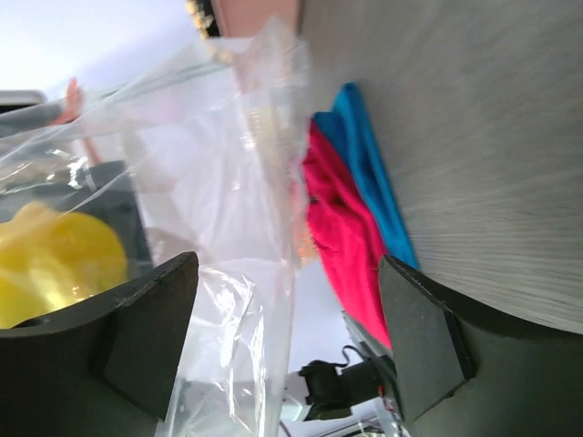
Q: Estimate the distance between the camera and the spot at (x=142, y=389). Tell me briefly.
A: Somewhere near 9.4 centimetres.
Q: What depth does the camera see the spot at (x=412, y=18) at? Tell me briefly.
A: It's about 17.5 centimetres away.
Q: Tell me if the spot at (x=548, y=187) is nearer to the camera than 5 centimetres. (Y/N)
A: N
